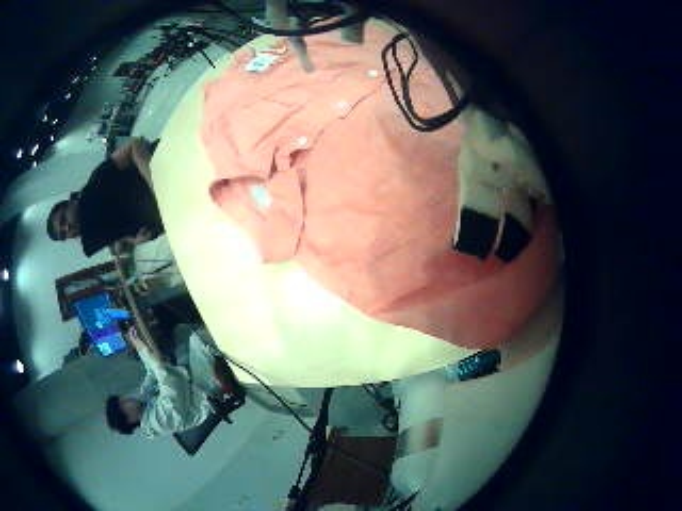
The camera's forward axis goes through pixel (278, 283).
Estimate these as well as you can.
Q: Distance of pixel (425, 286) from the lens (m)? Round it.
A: Relative to the camera, pixel (425, 286) sits at a depth of 0.14 metres.
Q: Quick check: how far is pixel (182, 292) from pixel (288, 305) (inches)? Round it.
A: The 3D distance between pixel (182, 292) and pixel (288, 305) comes to 44 inches.
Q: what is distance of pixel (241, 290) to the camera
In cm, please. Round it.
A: Measured from the camera, pixel (241, 290) is 29 centimetres away.
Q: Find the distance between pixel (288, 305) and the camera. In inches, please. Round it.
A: The camera is separated from pixel (288, 305) by 10 inches.
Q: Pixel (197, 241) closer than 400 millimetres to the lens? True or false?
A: true
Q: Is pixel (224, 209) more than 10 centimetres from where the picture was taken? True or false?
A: true
